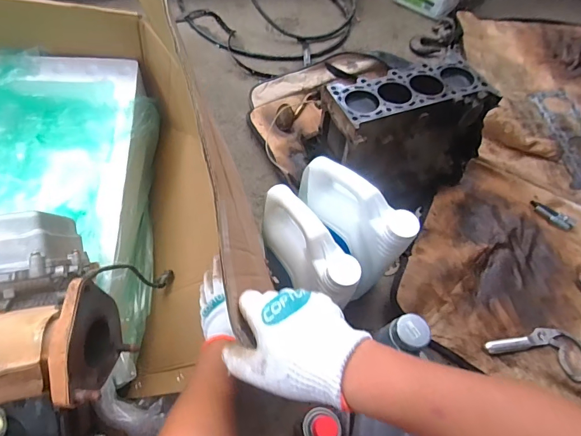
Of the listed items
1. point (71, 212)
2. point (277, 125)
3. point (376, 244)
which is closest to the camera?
point (376, 244)

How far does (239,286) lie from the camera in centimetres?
42.1

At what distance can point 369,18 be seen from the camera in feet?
4.426

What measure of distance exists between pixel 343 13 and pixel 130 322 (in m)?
1.189

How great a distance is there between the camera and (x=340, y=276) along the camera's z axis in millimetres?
561

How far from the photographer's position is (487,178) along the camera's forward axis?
1.029 meters

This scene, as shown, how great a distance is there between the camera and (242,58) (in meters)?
1.180

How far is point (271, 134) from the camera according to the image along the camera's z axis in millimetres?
1022

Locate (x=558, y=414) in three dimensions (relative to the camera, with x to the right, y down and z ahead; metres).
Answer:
(0.191, 0.141, 0.304)

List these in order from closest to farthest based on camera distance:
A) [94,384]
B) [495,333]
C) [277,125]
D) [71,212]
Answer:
1. [94,384]
2. [71,212]
3. [495,333]
4. [277,125]

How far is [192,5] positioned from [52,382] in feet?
4.342

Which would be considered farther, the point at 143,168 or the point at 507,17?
the point at 507,17

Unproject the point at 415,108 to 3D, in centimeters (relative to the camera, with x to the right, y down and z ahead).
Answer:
(24.9, -22.3, 81.5)

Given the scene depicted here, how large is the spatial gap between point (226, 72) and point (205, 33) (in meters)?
0.196

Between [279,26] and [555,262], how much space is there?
1014 mm

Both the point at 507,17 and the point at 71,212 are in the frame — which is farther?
the point at 507,17

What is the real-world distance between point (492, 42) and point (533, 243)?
2.415 feet

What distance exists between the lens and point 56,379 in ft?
1.147

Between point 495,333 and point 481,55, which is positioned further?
point 481,55

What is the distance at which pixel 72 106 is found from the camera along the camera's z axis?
2.615ft

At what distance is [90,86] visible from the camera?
794mm

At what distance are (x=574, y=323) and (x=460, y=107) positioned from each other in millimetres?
503

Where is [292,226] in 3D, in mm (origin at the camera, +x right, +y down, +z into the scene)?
(1, 14, 632)
